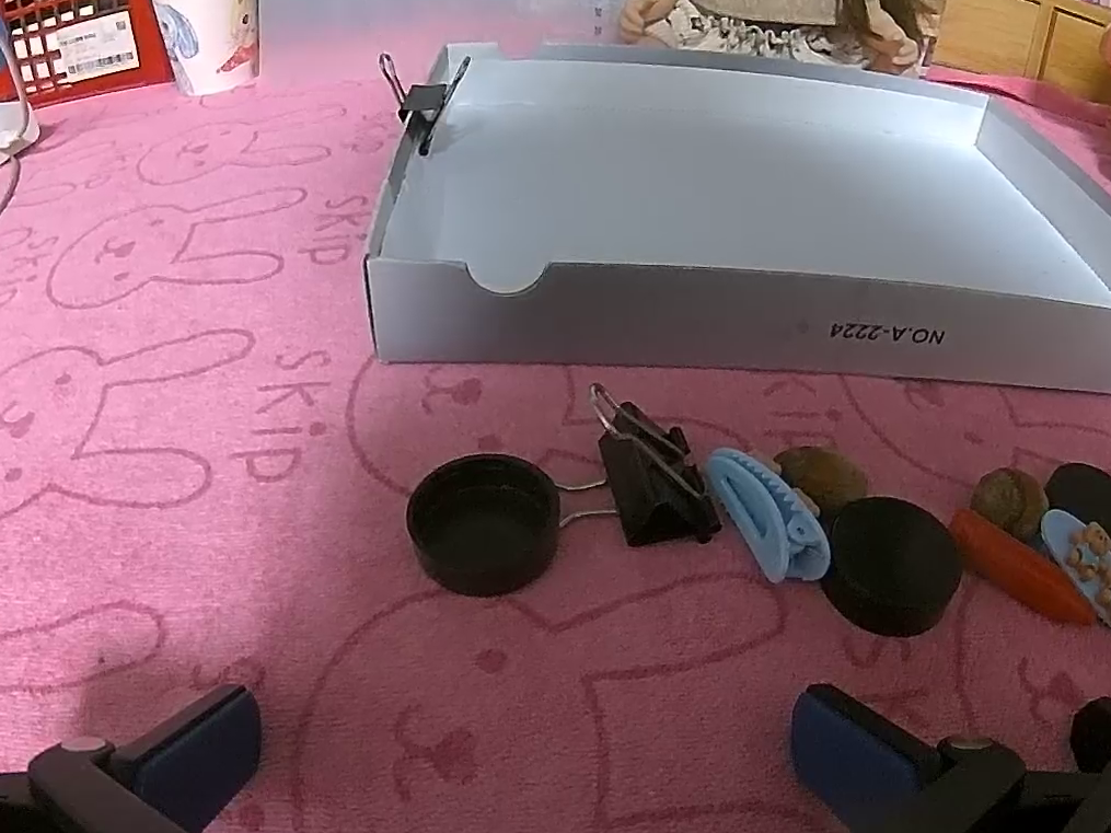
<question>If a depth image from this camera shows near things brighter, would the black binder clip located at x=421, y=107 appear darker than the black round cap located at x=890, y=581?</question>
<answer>Yes.</answer>
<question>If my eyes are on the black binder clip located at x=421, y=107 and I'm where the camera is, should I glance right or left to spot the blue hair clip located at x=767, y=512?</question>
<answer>Right.</answer>
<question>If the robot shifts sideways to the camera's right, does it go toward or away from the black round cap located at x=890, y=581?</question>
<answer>Toward.</answer>
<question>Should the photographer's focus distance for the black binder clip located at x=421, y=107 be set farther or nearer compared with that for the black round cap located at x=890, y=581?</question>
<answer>Farther.</answer>
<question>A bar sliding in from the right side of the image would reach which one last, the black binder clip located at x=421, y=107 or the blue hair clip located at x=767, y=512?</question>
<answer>The black binder clip.</answer>
